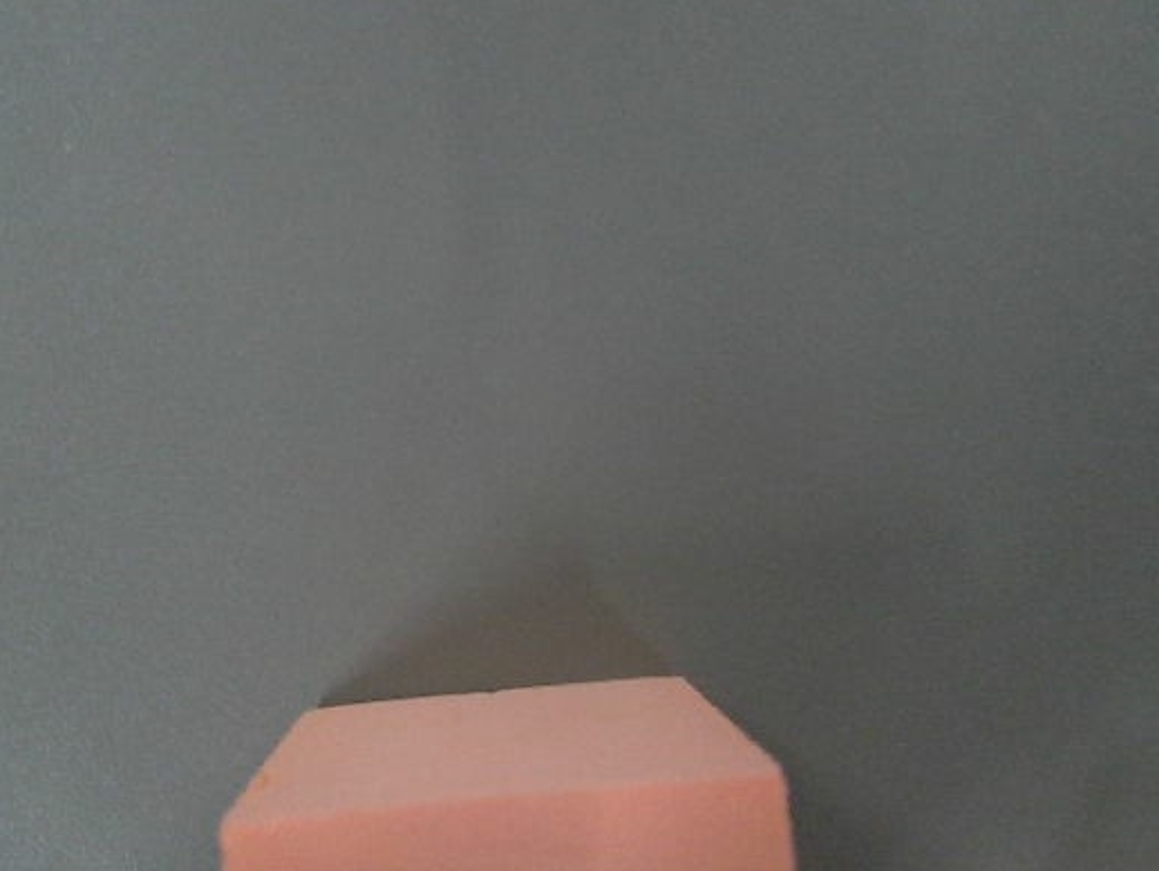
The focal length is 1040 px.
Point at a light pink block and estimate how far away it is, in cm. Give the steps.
Pixel: (569, 831)
Endpoints: (222, 828), (788, 828)
Size in pixels = 788 - 222 = 566 px
Real size ~ 6.3 cm
Distance from the camera = focal length * real size / size in pixels = 1040 * 6.3 / 566 = 11.6 cm
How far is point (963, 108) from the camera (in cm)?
17.7
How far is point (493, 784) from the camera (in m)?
0.12
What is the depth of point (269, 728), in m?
0.18
